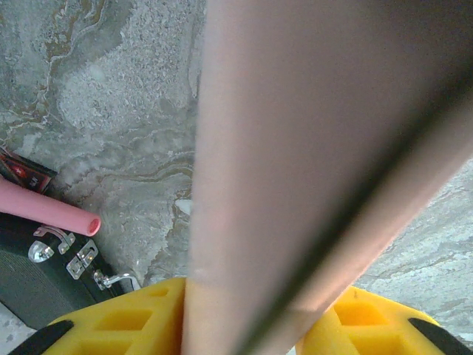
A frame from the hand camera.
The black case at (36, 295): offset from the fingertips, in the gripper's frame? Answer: left 10 inches, down 8 inches, forward 8 inches
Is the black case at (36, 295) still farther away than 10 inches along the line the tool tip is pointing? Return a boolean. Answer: false
